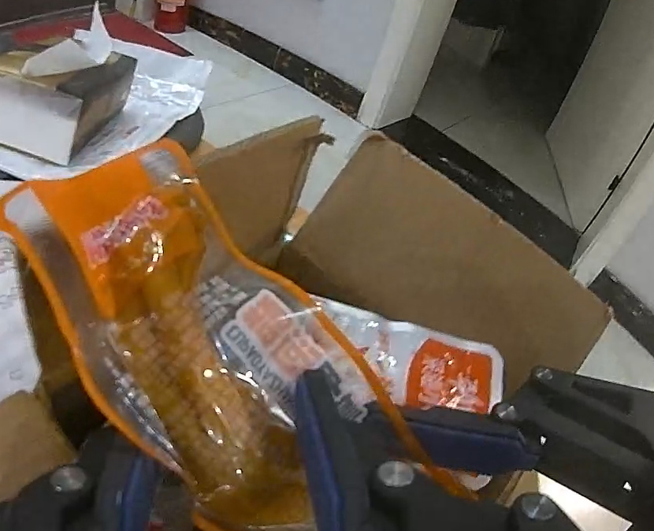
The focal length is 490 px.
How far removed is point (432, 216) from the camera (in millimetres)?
223

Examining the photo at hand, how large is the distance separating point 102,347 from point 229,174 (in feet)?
0.28

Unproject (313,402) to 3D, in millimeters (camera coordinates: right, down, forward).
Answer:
(-3, 32, 108)

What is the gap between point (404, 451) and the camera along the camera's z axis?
13.9 cm

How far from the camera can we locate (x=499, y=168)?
5.700 feet

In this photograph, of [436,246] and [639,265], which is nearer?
[436,246]

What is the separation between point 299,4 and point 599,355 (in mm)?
1508

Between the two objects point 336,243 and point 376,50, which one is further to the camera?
point 376,50

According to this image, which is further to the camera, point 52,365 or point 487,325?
point 487,325

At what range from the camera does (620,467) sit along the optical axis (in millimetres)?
121

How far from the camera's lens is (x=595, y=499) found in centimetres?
12.8

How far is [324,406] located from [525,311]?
138mm

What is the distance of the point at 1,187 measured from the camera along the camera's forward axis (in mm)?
306

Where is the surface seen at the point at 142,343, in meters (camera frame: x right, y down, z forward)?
(-0.042, 0.018, 0.103)

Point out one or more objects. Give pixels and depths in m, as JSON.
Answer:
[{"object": "tissue box", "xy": [50, 106], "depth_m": 0.301}, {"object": "open cardboard box", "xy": [429, 248], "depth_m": 0.221}]

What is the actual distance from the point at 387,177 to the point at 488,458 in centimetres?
13.7

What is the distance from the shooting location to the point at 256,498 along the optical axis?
11.0 centimetres

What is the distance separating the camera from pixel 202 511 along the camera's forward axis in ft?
0.33
